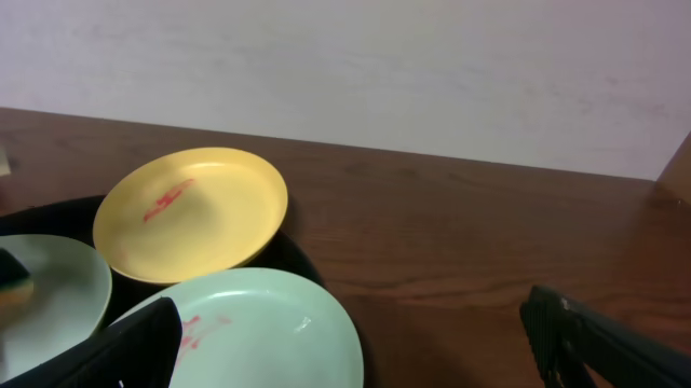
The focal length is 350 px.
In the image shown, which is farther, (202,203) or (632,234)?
(632,234)

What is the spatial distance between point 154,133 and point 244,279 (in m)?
0.413

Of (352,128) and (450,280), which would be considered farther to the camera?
(352,128)

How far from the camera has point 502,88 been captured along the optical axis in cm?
56.6

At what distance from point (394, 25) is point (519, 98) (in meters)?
0.240

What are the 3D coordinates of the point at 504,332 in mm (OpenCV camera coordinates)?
(142, 123, 305)

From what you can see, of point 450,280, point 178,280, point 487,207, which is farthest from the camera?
point 487,207

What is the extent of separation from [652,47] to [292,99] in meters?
0.563

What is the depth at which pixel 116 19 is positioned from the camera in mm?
526

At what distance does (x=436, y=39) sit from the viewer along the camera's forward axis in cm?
53.2

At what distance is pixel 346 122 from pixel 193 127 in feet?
0.875

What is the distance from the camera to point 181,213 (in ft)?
1.180

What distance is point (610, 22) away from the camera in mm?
513

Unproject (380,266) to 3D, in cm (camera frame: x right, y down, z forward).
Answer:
(3.9, 7.6, 36.0)

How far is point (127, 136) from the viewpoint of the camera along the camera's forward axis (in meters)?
0.561

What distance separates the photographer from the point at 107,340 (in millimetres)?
73

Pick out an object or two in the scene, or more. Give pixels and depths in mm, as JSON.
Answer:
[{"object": "yellow plate", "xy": [192, 213], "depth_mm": 361}]

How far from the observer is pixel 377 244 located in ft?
1.286
